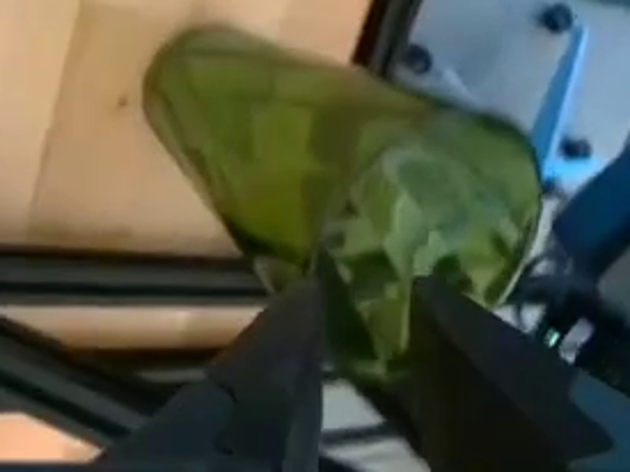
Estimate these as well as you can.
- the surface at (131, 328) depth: 37.8 cm
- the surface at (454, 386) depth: 8.1 cm
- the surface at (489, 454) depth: 7.2 cm
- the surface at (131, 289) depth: 35.7 cm
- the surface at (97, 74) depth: 31.6 cm
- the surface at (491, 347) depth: 8.3 cm
